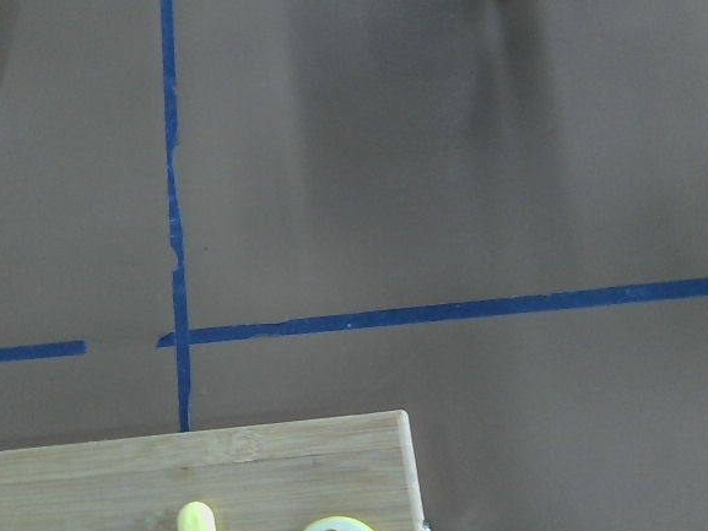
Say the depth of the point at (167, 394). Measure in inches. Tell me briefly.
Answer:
Seen from the camera, the point at (167, 394) lies at a depth of 14.8 inches.
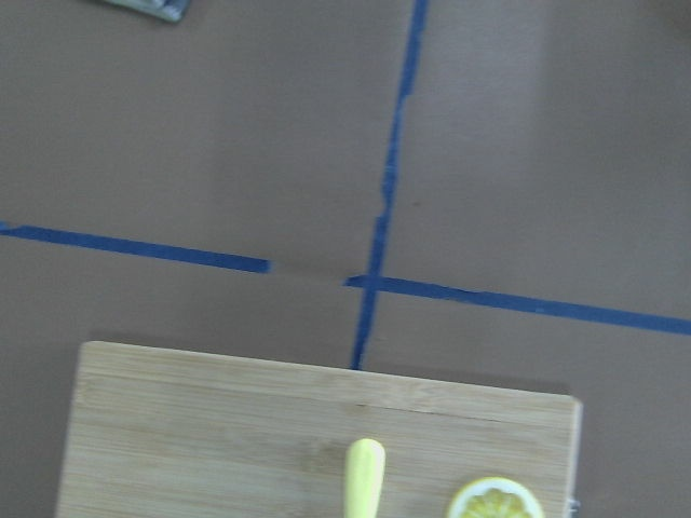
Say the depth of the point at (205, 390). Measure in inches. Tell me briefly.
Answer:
Seen from the camera, the point at (205, 390) lies at a depth of 13.0 inches.
